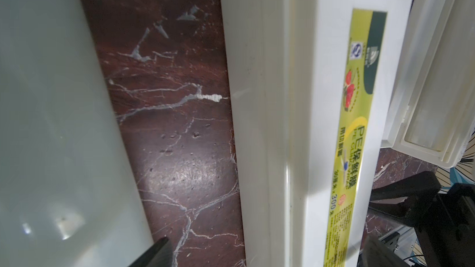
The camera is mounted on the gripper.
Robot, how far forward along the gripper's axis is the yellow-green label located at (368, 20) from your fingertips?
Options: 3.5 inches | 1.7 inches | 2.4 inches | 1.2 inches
1.7 inches
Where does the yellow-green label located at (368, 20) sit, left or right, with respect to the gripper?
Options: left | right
right
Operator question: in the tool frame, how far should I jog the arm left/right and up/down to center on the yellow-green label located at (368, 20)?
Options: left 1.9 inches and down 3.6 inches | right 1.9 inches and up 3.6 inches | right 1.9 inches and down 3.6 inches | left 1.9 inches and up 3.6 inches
right 1.9 inches and up 3.6 inches
